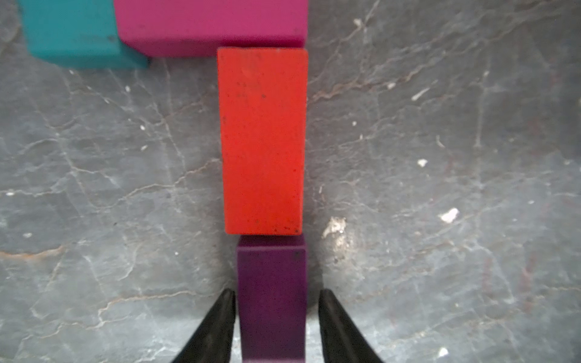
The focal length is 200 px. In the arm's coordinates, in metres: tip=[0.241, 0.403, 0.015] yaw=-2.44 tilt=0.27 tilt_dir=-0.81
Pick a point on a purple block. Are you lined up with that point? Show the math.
Purple block: pixel (272, 269)
Spot straight below the gripper: (283, 298)
Offset right in the picture ~ -0.004 m
Offset up in the picture ~ 0.023 m
Picture right, in the arm's axes = (cos(yaw), sin(yaw)) = (cos(-2.44), sin(-2.44)) = (-0.764, -0.645)
Picture up, in the arm's axes = (-sin(yaw), cos(yaw)) = (0.645, -0.764)
Move = offset right * picture right + offset up * picture up = -0.004 * (-0.764, -0.645) + 0.023 * (0.645, -0.764) = (0.018, -0.015) m
New position = tip + move = (0.241, 0.403) + (0.018, -0.015) = (0.259, 0.388) m
Length of the move = sqrt(0.018**2 + (-0.015)**2) = 0.023 m
Lined up (within 0.02 m)? 0.023 >= 0.02, so no
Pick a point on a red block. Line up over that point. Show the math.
Red block: pixel (262, 141)
Spot straight below the gripper: (283, 298)
Offset right in the picture ~ -0.007 m
Offset up in the picture ~ 0.068 m
Picture right, in the arm's axes = (cos(yaw), sin(yaw)) = (cos(-2.44), sin(-2.44)) = (-0.764, -0.645)
Picture up, in the arm's axes = (-sin(yaw), cos(yaw)) = (0.645, -0.764)
Move = offset right * picture right + offset up * picture up = -0.007 * (-0.764, -0.645) + 0.068 * (0.645, -0.764) = (0.049, -0.047) m
New position = tip + move = (0.241, 0.403) + (0.049, -0.047) = (0.290, 0.356) m
Length of the move = sqrt(0.049**2 + (-0.047)**2) = 0.068 m
Lined up before the move (within 0.02 m)? 0.068 >= 0.02, so no
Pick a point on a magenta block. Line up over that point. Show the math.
Magenta block: pixel (210, 22)
Spot straight below the gripper: (283, 298)
Offset right in the picture ~ -0.023 m
Offset up in the picture ~ 0.102 m
Picture right, in the arm's axes = (cos(yaw), sin(yaw)) = (cos(-2.44), sin(-2.44)) = (-0.764, -0.645)
Picture up, in the arm's axes = (-sin(yaw), cos(yaw)) = (0.645, -0.764)
Move = offset right * picture right + offset up * picture up = -0.023 * (-0.764, -0.645) + 0.102 * (0.645, -0.764) = (0.083, -0.063) m
New position = tip + move = (0.241, 0.403) + (0.083, -0.063) = (0.324, 0.340) m
Length of the move = sqrt(0.083**2 + (-0.063)**2) = 0.104 m
Lined up before the move (within 0.02 m)? 0.104 >= 0.02, so no
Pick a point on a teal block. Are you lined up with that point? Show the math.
Teal block: pixel (72, 31)
Spot straight below the gripper: (283, 298)
Offset right in the picture ~ -0.067 m
Offset up in the picture ~ 0.099 m
Picture right, in the arm's axes = (cos(yaw), sin(yaw)) = (cos(-2.44), sin(-2.44)) = (-0.764, -0.645)
Picture up, in the arm's axes = (-sin(yaw), cos(yaw)) = (0.645, -0.764)
Move = offset right * picture right + offset up * picture up = -0.067 * (-0.764, -0.645) + 0.099 * (0.645, -0.764) = (0.115, -0.032) m
New position = tip + move = (0.241, 0.403) + (0.115, -0.032) = (0.356, 0.371) m
Length of the move = sqrt(0.115**2 + (-0.032)**2) = 0.119 m
Lined up (within 0.02 m)? 0.119 >= 0.02, so no
